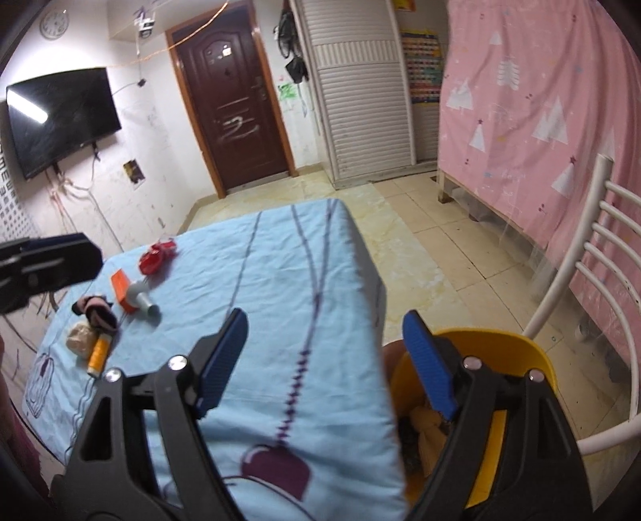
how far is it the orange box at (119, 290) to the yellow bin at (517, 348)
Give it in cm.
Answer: 50 centimeters.
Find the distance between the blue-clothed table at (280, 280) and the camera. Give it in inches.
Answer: 9 inches.
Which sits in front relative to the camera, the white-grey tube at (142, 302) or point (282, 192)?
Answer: The white-grey tube at (142, 302).
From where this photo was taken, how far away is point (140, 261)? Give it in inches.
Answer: 10 inches.
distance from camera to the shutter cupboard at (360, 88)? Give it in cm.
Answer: 153 centimeters.
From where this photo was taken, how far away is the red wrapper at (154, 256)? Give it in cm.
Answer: 26 centimeters.
